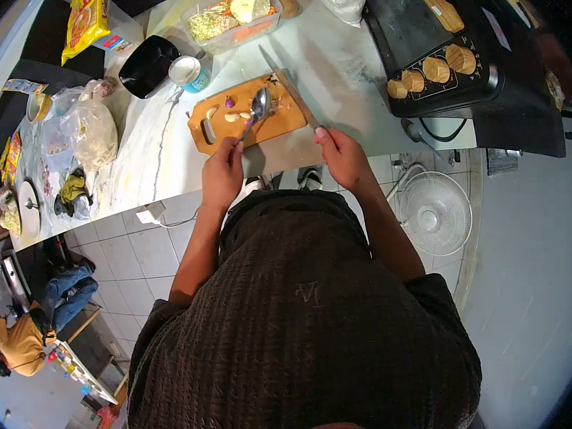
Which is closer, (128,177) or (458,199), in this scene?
(128,177)

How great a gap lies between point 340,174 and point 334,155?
31 millimetres

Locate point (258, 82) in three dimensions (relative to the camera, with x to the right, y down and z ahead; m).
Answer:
(-0.054, -0.277, 0.399)

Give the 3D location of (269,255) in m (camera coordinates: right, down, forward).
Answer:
(-0.020, 0.049, 0.264)

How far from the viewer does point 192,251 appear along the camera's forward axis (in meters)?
0.345

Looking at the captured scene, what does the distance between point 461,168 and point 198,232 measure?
1.808m

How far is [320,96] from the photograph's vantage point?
421mm

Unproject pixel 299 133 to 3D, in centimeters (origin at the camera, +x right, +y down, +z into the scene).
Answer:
(2.9, -17.0, 43.9)

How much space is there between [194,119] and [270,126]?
0.547 feet

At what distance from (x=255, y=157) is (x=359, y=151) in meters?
0.224

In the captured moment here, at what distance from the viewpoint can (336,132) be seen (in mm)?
344

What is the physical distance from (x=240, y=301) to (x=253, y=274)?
0.039 m

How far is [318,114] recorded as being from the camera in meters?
0.430

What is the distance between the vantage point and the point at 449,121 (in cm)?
43.7

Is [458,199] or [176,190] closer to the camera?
[176,190]

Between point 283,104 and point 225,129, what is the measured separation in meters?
0.132

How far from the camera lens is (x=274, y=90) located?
1.319 ft

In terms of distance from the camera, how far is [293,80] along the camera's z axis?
41.1cm

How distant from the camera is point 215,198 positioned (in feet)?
1.129

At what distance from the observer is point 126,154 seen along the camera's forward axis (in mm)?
432
